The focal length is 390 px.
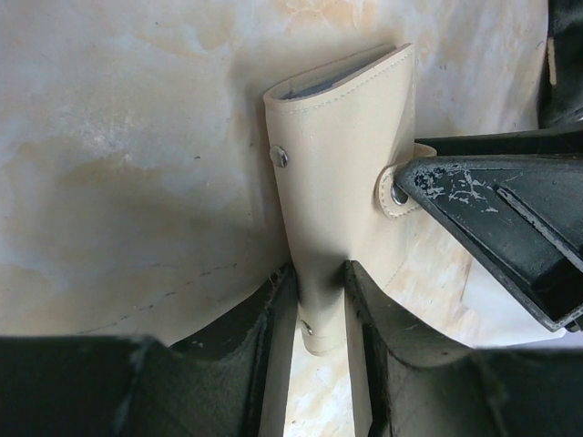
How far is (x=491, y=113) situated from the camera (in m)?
0.250

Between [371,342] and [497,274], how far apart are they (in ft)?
0.292

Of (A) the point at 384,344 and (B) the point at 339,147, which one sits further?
(B) the point at 339,147

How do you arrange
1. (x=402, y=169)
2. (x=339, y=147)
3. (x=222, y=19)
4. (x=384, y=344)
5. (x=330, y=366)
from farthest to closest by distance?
(x=330, y=366)
(x=402, y=169)
(x=339, y=147)
(x=222, y=19)
(x=384, y=344)

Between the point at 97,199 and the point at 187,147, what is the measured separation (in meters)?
0.026

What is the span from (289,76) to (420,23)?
78 millimetres

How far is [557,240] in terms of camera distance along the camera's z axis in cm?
13.5

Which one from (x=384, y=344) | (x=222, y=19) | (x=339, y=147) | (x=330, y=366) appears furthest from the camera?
(x=330, y=366)

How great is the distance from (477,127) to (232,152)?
0.612 ft

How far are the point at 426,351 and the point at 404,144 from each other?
0.340 ft

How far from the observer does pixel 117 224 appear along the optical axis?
0.100 metres

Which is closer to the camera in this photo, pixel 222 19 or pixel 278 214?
pixel 222 19

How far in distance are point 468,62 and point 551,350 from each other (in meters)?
0.211

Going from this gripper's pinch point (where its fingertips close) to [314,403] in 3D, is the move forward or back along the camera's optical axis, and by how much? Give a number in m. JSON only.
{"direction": "forward", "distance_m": 0.054}

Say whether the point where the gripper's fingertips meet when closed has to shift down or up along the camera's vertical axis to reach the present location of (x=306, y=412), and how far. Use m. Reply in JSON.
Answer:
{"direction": "down", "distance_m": 0.080}

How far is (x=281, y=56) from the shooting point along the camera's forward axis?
0.118 meters

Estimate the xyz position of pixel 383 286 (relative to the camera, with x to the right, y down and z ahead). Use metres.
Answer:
(0.044, 0.032, 0.186)

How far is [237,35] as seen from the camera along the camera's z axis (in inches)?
4.17

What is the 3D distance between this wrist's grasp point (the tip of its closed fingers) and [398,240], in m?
0.052

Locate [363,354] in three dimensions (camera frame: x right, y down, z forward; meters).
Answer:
(0.016, 0.031, 0.089)

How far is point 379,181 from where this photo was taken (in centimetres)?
14.6

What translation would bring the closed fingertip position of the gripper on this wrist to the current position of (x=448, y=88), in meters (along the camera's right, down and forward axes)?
(0.072, -0.086, 0.049)

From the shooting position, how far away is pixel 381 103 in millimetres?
132

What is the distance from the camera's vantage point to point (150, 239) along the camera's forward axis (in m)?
0.108

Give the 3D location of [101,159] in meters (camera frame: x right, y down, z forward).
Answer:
(-0.043, -0.013, 0.093)

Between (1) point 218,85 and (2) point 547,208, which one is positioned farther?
(2) point 547,208

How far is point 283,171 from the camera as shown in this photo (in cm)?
11.9
